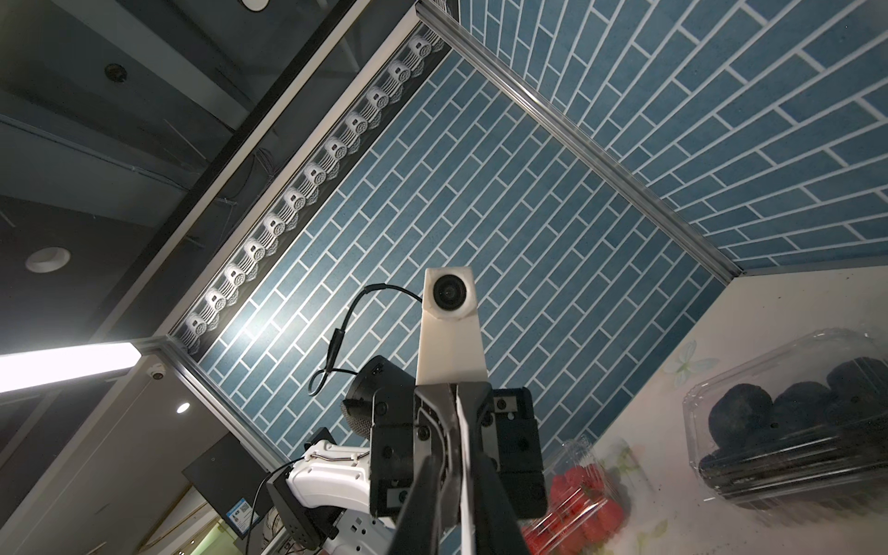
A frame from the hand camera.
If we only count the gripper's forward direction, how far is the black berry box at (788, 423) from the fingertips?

7 in

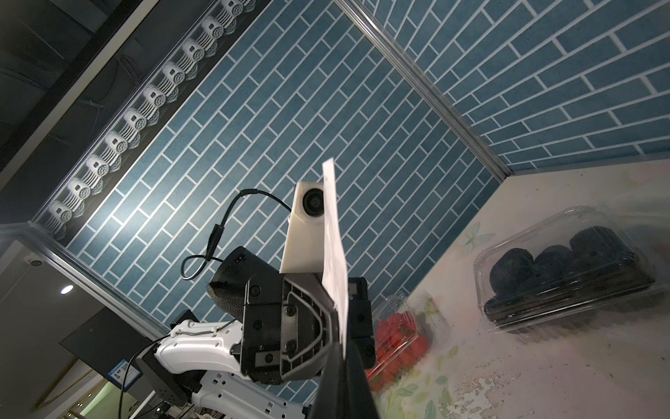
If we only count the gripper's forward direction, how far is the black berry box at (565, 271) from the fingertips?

8 in

